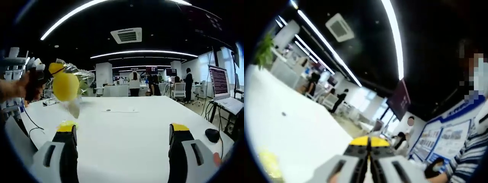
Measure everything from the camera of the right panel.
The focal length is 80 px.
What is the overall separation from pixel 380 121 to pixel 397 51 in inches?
58.22

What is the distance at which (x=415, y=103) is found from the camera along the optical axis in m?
3.443

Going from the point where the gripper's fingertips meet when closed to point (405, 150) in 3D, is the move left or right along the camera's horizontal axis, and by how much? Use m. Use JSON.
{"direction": "right", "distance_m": 0.721}

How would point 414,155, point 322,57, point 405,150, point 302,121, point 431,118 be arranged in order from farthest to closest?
point 322,57 → point 431,118 → point 414,155 → point 405,150 → point 302,121

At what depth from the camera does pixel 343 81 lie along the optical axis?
6174 millimetres

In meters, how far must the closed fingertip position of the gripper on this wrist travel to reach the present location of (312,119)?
0.633

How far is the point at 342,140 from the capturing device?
59.8cm

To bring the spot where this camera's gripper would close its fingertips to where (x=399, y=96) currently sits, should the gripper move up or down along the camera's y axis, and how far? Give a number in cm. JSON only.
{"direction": "up", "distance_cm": 7.9}

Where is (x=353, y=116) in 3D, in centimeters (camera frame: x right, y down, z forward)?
(-91.8, 99.5, 456.8)

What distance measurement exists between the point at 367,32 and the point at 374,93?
3.927 m

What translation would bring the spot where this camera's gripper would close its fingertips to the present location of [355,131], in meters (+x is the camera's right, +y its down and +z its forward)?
(-0.604, 1.411, 3.274)

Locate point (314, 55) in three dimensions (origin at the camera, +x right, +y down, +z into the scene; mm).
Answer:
(-3758, -2989, 3894)

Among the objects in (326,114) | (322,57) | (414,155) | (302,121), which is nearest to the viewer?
(302,121)

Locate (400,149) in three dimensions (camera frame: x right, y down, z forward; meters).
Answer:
(0.603, 0.961, 1.244)

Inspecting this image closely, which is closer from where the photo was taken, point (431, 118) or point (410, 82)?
point (410, 82)

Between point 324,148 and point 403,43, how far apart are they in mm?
2217

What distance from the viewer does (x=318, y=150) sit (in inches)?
11.24

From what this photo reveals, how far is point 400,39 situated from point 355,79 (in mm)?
4175

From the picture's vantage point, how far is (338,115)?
12.413ft

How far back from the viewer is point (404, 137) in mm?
1507

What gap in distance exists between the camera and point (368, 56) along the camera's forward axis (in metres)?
2.650

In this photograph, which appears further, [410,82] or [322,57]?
[322,57]

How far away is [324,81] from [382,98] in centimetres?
423.3

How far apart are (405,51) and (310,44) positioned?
541.1 centimetres

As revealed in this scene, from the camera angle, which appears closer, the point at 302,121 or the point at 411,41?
the point at 302,121

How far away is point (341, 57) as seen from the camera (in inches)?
137.65

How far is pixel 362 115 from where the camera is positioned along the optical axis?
4.597 m
